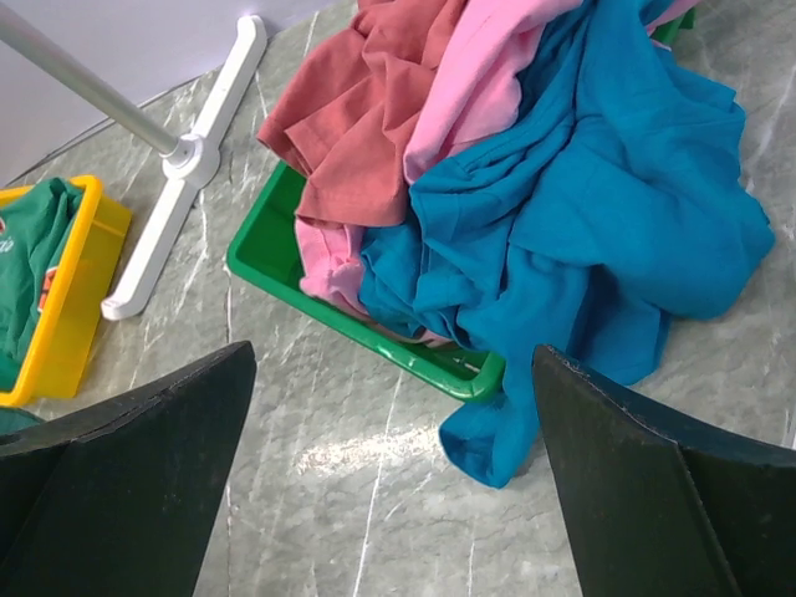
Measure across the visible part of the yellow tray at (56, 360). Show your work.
Physical span ≈ 21.7 cm
Opposite edges: (37, 396), (104, 195)
Span in pixels = √((104 − 37)² + (396 − 195)²) = 212 px
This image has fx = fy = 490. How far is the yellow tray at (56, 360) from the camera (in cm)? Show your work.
Depth = focal length × physical span / span in pixels = 490 × 21.7 / 212 = 50.2 cm
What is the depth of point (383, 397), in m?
0.36
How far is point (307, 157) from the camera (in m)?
0.37
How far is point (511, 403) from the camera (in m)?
0.27
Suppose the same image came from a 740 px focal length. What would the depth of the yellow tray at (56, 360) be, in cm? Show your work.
Depth = focal length × physical span / span in pixels = 740 × 21.7 / 212 = 75.7 cm
